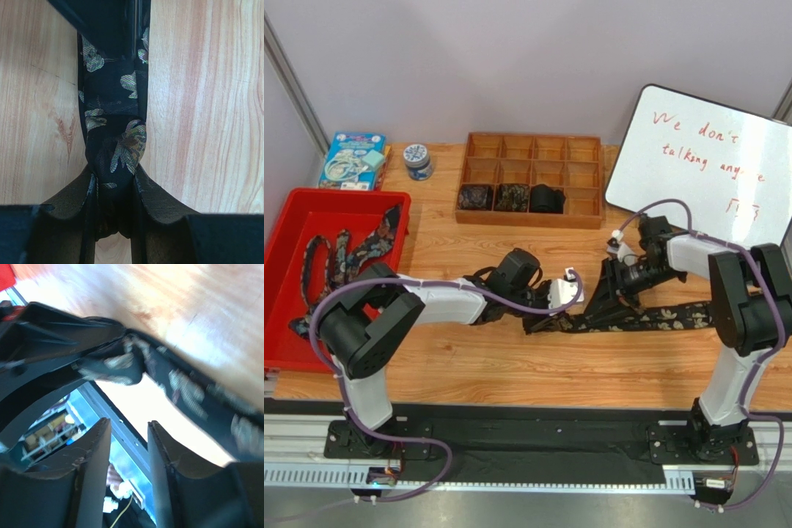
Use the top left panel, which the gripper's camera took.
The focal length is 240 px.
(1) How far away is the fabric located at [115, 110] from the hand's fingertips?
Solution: The gap is 3.4 centimetres.
